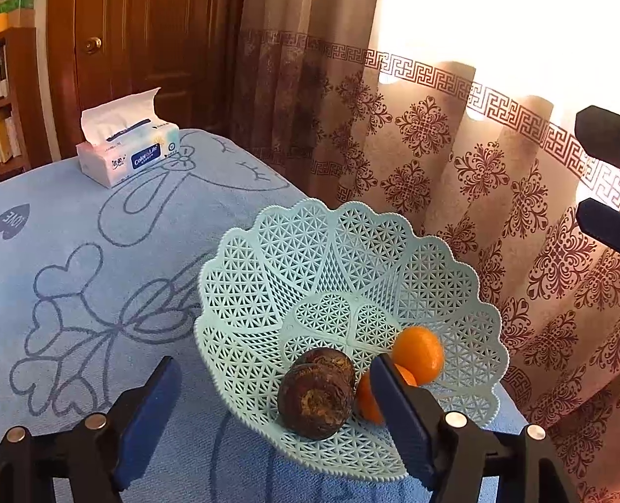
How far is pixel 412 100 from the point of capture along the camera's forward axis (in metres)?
0.576

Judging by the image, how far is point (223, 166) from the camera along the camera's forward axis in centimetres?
38.8

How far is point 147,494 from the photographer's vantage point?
11.1cm

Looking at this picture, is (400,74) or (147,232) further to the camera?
(400,74)

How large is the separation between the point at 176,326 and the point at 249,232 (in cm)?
8.9

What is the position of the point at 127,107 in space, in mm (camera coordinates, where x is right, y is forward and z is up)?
(-240, 328, 205)

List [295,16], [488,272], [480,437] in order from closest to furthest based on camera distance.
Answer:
[480,437], [488,272], [295,16]

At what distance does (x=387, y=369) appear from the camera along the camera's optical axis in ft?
0.336

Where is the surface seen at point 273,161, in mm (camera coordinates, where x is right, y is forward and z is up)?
(-116, 981, 299)

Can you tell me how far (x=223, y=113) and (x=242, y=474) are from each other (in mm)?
1346

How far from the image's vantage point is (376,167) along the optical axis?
67.9 cm

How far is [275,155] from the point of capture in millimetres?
962

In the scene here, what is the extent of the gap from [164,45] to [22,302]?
118.6cm

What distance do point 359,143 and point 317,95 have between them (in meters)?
0.290

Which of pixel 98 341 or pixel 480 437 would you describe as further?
pixel 98 341

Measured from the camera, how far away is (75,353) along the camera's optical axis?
0.531 feet

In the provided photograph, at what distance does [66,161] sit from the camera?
1.161 feet

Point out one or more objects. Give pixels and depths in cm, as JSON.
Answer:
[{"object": "mint lattice basket", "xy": [328, 259], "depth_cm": 26.7}, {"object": "dark round fruit", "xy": [316, 406], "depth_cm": 14.1}]
